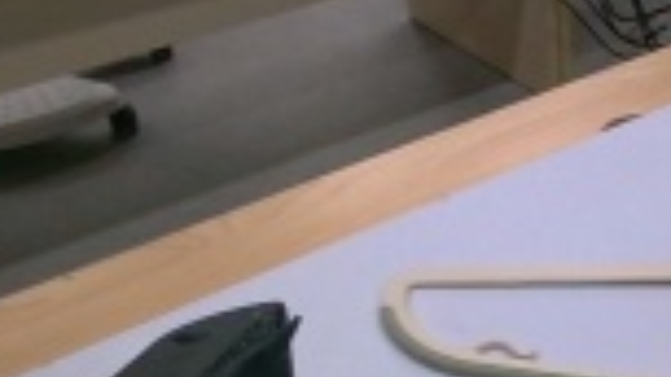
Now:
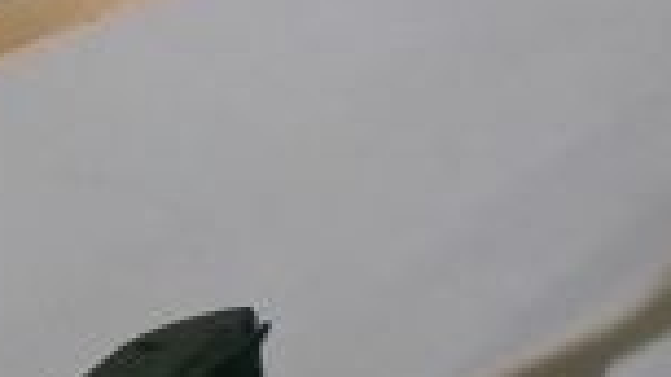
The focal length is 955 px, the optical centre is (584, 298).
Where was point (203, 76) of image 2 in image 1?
[538, 250]
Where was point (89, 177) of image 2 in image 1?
[457, 325]
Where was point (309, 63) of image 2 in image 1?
[622, 245]
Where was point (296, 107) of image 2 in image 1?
[614, 281]
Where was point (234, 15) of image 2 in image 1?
[558, 201]
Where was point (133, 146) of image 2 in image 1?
[489, 303]
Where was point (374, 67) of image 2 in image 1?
out of view
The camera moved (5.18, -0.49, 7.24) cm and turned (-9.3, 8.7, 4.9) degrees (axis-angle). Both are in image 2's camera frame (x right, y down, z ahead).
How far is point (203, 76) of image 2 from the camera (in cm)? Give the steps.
In image 1: (538, 250)
Lens distortion: small
Without the rotation = (538, 250) rotated by (9.3, -8.7, -4.9) degrees = (377, 100)
Shift in x = 377 - 203 = 174 px
Pixels from centre = 377 - 584 = -207 px
Depth = (focal length * move right - pixels from centre * move ahead) / shift = (955 * 5.18 - (-207) * 7.24) / 174 = (4946.9 - (-1498.68)) / 174 = 6445.58 / 174 = 37.0 cm
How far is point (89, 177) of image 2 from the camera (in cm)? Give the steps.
In image 1: (457, 325)
Lens distortion: small
Without the rotation = (457, 325) rotated by (9.3, -8.7, -4.9) degrees = (300, 185)
Shift in x = 300 - 89 = 211 px
Pixels from centre = 300 - 584 = -284 px
Depth = (focal length * move right - pixels from centre * move ahead) / shift = (955 * 5.18 - (-284) * 7.24) / 211 = (4946.9 - (-2056.16)) / 211 = 7003.06 / 211 = 33.2 cm
